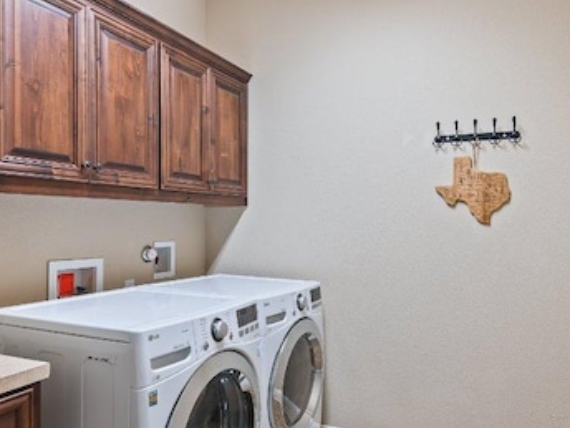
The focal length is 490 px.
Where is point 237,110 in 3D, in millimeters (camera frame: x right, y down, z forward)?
(-264, -590, 2913)

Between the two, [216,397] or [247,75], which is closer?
[216,397]

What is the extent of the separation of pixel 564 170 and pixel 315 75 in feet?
4.55

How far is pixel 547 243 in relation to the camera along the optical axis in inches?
88.3

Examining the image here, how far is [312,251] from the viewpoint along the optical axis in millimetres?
2780

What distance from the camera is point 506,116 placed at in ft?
7.71

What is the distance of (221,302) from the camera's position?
1899 mm

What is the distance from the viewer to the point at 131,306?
6.33 feet

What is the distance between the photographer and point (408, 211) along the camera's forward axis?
8.35 feet

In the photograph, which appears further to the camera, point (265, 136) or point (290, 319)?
point (265, 136)

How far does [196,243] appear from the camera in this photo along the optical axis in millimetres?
3089

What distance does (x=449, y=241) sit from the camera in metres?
2.44

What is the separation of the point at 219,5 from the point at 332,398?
8.06 feet

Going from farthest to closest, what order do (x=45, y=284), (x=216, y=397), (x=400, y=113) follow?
(x=400, y=113) → (x=45, y=284) → (x=216, y=397)

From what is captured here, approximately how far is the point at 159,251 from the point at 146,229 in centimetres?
16

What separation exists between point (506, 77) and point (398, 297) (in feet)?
3.97

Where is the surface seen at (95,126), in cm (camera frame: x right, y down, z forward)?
(-71, -32, 194)

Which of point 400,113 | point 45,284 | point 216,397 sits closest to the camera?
point 216,397

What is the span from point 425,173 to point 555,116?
2.12 ft

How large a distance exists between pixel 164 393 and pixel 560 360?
182 centimetres

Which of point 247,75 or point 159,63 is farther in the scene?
point 247,75

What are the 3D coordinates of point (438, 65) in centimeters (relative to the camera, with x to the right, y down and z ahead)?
(78, -75, 251)

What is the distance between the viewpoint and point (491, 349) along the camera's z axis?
234cm
